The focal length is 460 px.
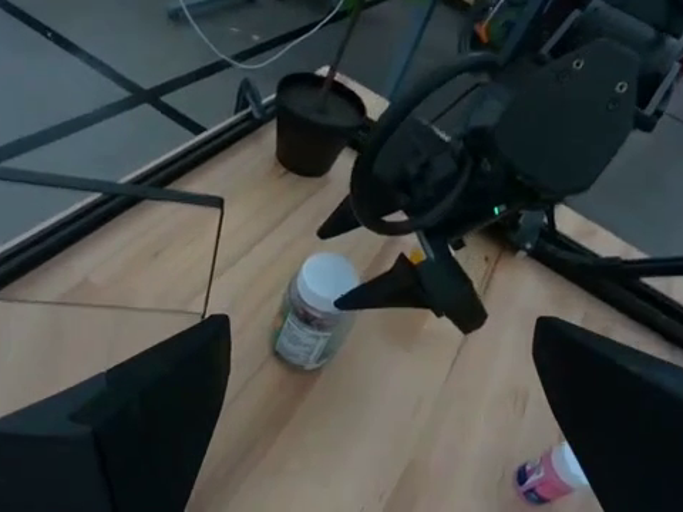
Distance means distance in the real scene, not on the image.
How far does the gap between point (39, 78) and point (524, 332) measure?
2130 mm

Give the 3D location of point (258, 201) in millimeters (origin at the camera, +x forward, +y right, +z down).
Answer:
(578, -104, -68)

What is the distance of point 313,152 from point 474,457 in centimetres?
40.3

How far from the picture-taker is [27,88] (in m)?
1.826

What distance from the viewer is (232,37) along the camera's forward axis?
2.572 metres

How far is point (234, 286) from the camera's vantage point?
0.485m

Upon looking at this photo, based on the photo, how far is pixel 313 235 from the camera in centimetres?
57.0

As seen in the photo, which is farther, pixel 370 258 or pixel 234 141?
pixel 234 141

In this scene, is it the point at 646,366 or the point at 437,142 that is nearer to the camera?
the point at 646,366

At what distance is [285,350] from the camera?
1.410ft

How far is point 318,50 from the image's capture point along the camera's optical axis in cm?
276.8

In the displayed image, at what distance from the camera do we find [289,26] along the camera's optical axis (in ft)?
9.422

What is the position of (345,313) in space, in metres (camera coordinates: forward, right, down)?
(0.386, 0.003, 0.048)

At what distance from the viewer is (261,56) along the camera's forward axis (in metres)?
2.532

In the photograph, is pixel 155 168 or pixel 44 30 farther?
pixel 44 30

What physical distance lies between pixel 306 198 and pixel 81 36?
2162 millimetres

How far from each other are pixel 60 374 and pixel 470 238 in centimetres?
52.0

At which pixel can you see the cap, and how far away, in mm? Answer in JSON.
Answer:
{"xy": [322, 278], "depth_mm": 378}
